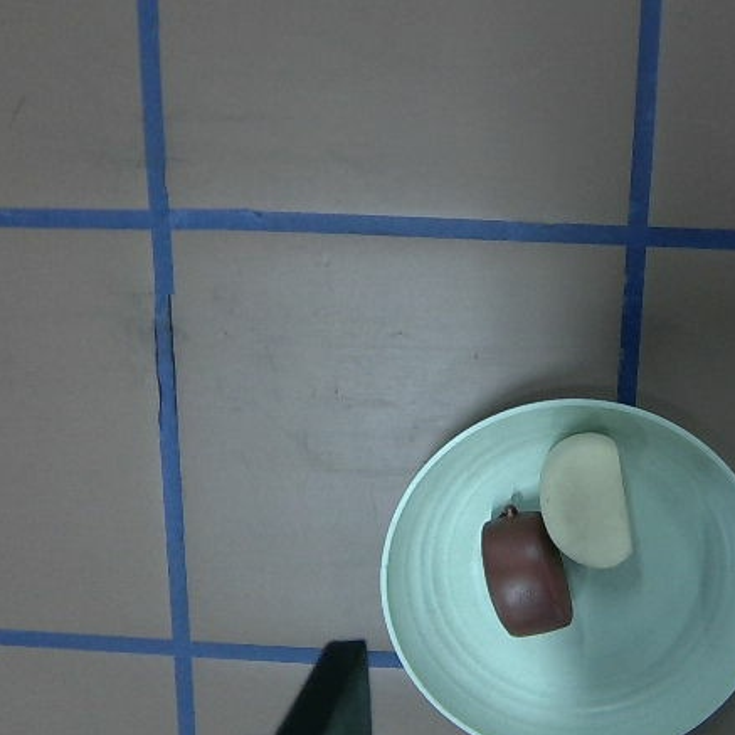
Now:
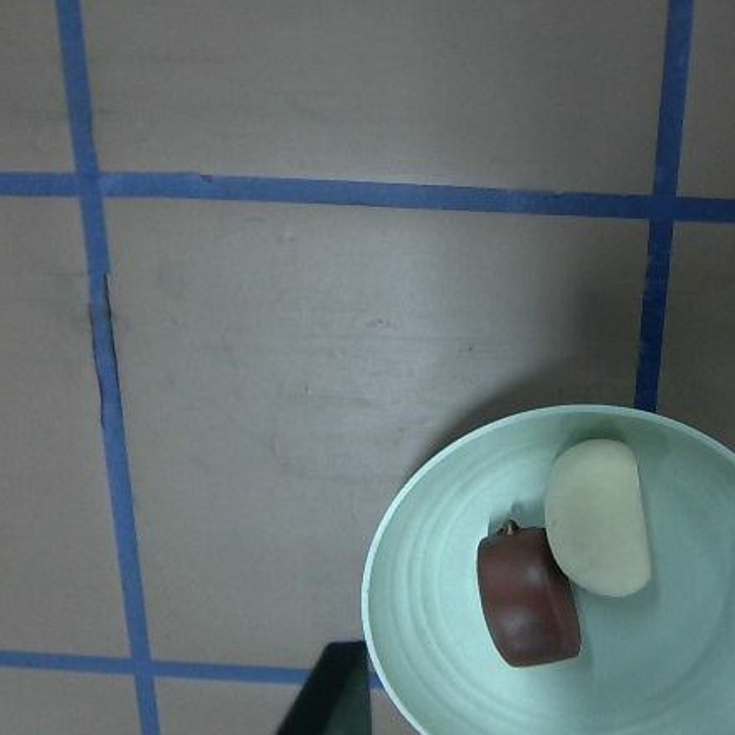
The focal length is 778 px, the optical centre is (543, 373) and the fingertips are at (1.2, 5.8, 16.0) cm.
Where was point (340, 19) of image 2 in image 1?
[372, 87]
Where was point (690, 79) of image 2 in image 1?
[656, 131]
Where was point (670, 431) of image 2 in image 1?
[648, 423]
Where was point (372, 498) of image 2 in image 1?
[390, 488]
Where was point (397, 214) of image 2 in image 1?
[416, 242]
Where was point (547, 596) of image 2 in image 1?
[543, 572]
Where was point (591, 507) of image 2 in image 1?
[579, 486]
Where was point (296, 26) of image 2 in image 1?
[336, 93]
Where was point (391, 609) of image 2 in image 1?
[406, 589]
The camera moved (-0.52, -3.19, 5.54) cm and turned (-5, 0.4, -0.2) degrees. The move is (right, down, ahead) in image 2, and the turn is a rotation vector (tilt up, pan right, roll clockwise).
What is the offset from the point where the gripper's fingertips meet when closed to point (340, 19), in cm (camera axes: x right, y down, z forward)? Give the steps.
Match in image 1: (372, 87)
Lens distortion: small
Without the rotation = (372, 87) rotated by (5, -0.4, 0.2) degrees = (361, 6)
Disparity in x = 361 - 340 = 21 px
Pixels from centre = 361 - 543 = -182 px
Depth = (focal length · move right - pixels from centre · move ahead) / disparity = (778 · (-0.52) - (-182) · 5.54) / 21 = (-404.56 - (-1008.28)) / 21 = 603.72 / 21 = 28.7 cm
Right of the camera = (x - centre x) · depth / focal length = (340 - 543) · 28.7 / 778 = -7.5 cm
Down from the camera = (y - centre y) · depth / focal length = (19 - 373) · 28.7 / 778 = -13.1 cm
From the fingertips = (right, down, depth) - fingertips = (-7.5, -13.1, 28.7) - (1.2, 5.8, 16.0) = (-8.7, -18.9, 12.7) cm
Would the fingertips close on that exact spot? no
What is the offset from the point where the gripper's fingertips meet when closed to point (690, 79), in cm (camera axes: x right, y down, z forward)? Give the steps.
Match in image 1: (656, 131)
Lens distortion: small
Without the rotation = (656, 131) rotated by (5, -0.4, 0.2) degrees = (655, 55)
Disparity in x = 655 - 690 = -35 px
Pixels from centre = 655 - 543 = 112 px
Depth = (focal length · move right - pixels from centre · move ahead) / disparity = (778 · (-0.52) - 112 · 5.54) / (-35) = (-404.56 - 620.48) / (-35) = -1025.04 / (-35) = 29.3 cm
Right of the camera = (x - centre x) · depth / focal length = (690 - 543) · 29.3 / 778 = 5.5 cm
Down from the camera = (y - centre y) · depth / focal length = (79 - 373) · 29.3 / 778 = -11.1 cm
From the fingertips = (right, down, depth) - fingertips = (5.5, -11.1, 29.3) - (1.2, 5.8, 16.0) = (4.3, -16.9, 13.3) cm
Would the fingertips close on that exact spot? no
